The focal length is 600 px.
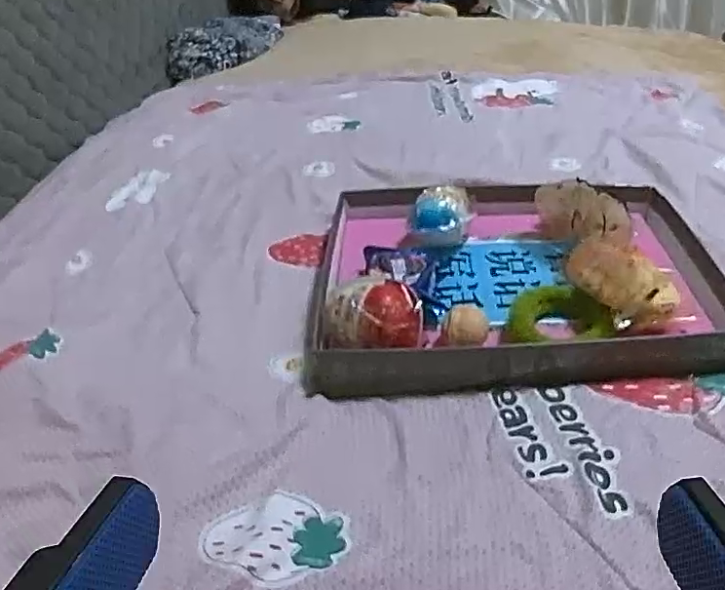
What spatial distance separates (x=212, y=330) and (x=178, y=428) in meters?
0.104

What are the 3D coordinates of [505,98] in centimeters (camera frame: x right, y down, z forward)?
(20.6, -28.9, 83.4)

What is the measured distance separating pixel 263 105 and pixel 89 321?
52.5cm

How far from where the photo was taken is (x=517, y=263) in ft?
1.601

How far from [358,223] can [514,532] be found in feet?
1.136

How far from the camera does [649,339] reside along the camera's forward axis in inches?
13.99

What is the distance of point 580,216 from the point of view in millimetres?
467

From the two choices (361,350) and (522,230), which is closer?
(361,350)

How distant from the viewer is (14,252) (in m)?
0.542

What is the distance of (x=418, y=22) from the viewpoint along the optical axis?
1528 mm

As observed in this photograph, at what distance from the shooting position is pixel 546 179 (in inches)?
23.42

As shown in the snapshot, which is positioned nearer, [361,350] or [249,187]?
[361,350]

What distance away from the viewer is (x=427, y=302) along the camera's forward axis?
430 mm

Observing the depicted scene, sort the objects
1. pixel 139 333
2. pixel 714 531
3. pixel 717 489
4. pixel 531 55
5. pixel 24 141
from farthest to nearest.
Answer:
pixel 531 55, pixel 24 141, pixel 139 333, pixel 717 489, pixel 714 531

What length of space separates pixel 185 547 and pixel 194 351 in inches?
6.67

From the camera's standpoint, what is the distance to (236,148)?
0.724 m

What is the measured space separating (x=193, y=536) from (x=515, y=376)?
0.219 meters

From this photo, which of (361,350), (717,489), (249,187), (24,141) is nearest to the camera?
(717,489)

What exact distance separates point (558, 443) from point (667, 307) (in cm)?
13.8

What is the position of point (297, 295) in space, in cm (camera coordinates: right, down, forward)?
(-5.2, 0.0, 47.9)

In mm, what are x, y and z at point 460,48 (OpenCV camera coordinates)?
(206, -540, 1226)

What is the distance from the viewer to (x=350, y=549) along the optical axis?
27.9 cm

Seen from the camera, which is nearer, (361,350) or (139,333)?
(361,350)
